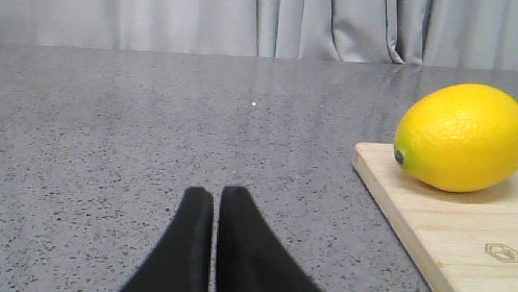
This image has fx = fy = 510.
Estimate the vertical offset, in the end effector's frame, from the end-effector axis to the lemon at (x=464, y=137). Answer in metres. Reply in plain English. The up/down offset of the lemon at (x=464, y=137) from the tool axis, in the end effector's frame, is 0.068 meters down.
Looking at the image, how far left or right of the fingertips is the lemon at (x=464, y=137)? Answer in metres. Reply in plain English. Taken left-right from the claw, the lemon at (x=464, y=137) is located 0.148 meters right.
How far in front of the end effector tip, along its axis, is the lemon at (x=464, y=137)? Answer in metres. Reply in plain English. For the fingertips to be even with the lemon at (x=464, y=137), the arm must advance 0.173 meters.
